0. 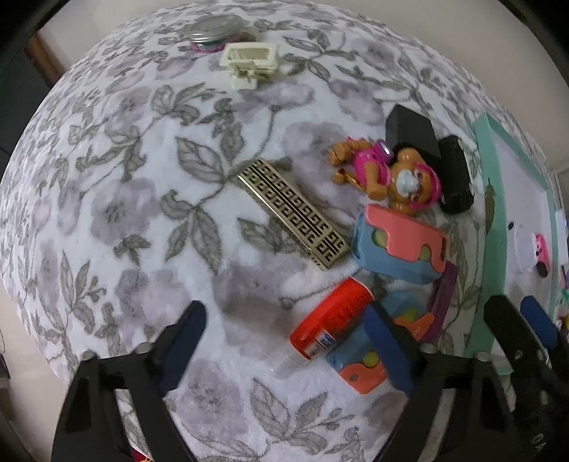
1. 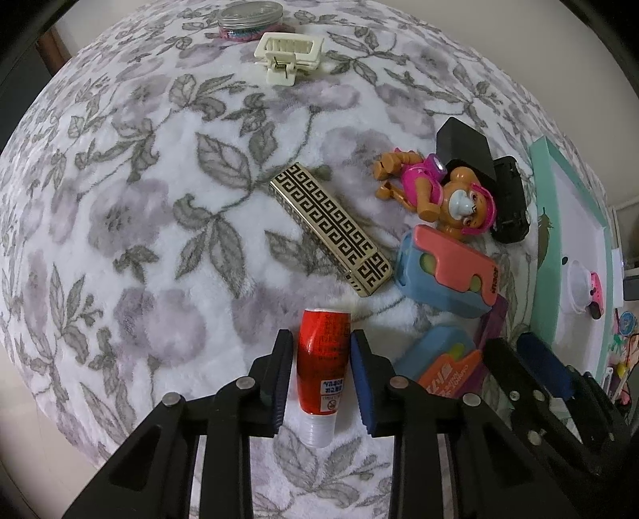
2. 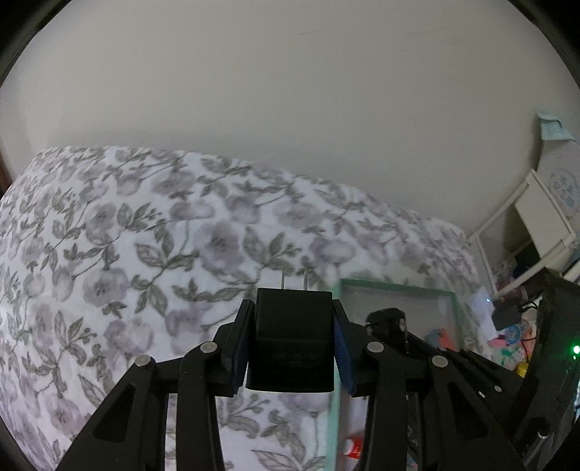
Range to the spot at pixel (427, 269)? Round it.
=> It's about 34 centimeters away.
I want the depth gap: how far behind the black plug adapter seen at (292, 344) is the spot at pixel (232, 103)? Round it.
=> By about 21 centimeters.
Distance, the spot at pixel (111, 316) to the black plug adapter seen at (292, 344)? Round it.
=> About 23 centimeters, straight-line.
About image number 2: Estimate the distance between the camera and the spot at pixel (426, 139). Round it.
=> About 32 centimeters from the camera.
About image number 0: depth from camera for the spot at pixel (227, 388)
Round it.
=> The spot at pixel (227, 388) sits about 12 centimeters away.
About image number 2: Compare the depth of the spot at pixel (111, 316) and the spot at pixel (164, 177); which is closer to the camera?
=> I'd say the spot at pixel (111, 316).
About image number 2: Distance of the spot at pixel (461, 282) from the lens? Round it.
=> It's 35 centimeters away.
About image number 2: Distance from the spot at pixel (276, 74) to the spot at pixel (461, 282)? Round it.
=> roughly 51 centimeters
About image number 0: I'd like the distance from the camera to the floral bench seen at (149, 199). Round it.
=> About 14 centimeters.
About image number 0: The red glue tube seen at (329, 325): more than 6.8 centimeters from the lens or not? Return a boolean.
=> true
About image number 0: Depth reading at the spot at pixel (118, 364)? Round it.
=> Approximately 5 centimeters.
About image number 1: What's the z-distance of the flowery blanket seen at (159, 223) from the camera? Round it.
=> 12 centimeters from the camera.
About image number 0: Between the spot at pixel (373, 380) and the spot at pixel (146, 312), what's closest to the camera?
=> That would be the spot at pixel (373, 380).
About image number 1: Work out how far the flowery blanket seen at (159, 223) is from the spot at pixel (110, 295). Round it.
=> Around 6 centimeters, point to point.
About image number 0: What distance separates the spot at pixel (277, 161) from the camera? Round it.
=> Estimated at 15 centimeters.
